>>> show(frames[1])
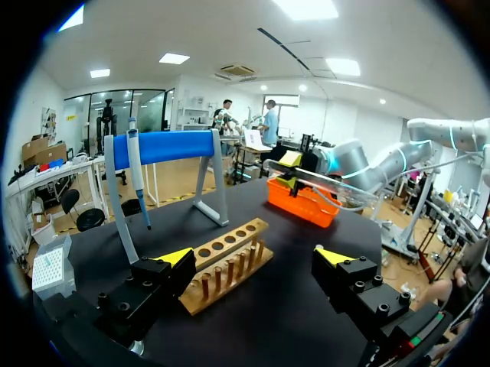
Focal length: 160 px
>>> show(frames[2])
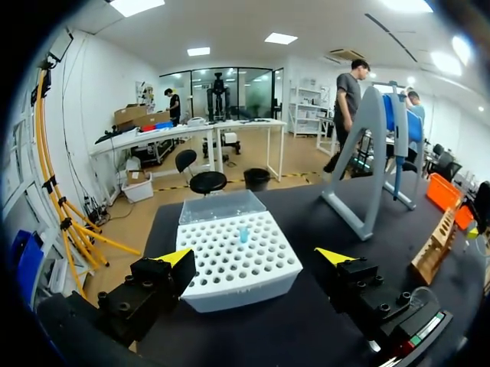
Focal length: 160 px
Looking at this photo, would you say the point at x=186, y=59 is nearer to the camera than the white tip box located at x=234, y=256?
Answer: no
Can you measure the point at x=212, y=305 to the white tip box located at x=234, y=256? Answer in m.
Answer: 0.06
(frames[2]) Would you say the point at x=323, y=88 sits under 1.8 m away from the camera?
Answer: no
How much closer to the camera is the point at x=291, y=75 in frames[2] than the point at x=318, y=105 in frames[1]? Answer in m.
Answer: 0.91
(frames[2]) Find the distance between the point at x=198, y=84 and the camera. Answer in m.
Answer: 4.36
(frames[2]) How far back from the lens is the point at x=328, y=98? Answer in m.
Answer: 4.08
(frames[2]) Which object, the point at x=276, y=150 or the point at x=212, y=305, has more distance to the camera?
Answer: point at x=276, y=150
